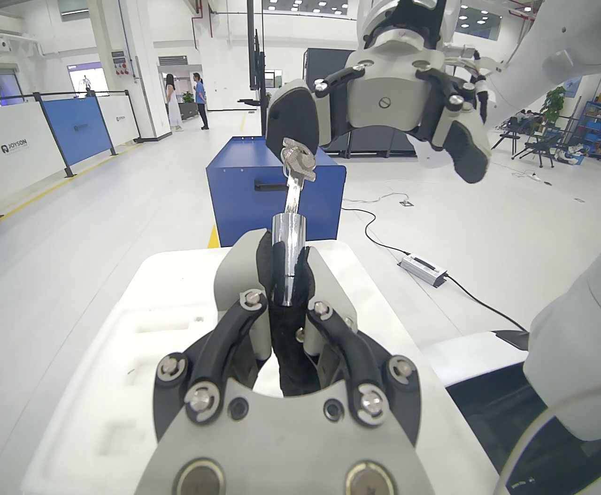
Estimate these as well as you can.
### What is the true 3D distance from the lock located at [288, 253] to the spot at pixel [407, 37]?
0.6 feet.

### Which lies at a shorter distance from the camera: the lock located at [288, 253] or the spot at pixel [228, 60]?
The lock located at [288, 253].

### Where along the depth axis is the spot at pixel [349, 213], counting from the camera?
7.5 feet.

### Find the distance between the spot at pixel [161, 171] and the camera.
11.0 feet.

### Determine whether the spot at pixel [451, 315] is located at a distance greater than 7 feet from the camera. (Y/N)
N.

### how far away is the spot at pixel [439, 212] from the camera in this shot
7.6 feet.

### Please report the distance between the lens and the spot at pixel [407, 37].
0.5 feet.

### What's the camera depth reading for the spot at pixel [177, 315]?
1.4 feet.

